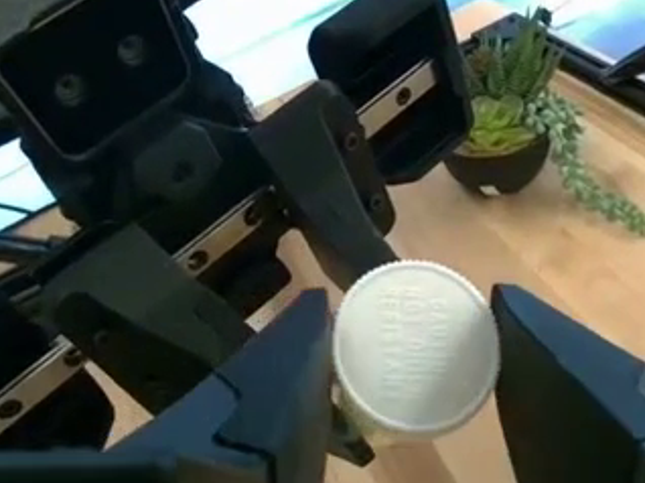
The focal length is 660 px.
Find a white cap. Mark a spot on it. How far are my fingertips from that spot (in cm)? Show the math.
Where the fingertips would meet: pixel (417, 314), depth ≈ 10.9 cm
White cap: pixel (414, 343), depth ≈ 9.6 cm
Ahead = object depth - fingertip depth = 9.6 - 10.9 = -1.3 cm
Right of the fingertips ≈ -0.2 cm
Down from the fingertips ≈ 0.2 cm
Straight-line distance = √(ahead² + right² + down²) = √((-1.3)² + (-0.2)² + 0.2²) = 1.3 cm
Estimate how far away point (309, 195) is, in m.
0.173
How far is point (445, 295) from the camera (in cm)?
9.9
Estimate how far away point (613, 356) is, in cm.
7.9
